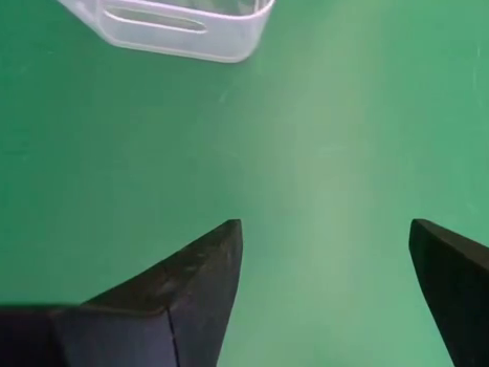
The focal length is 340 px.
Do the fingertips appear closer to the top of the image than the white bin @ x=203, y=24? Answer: no
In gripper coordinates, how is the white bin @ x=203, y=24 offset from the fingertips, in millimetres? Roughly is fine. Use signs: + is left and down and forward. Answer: +66, -71, +127
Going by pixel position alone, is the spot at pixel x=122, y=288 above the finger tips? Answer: no
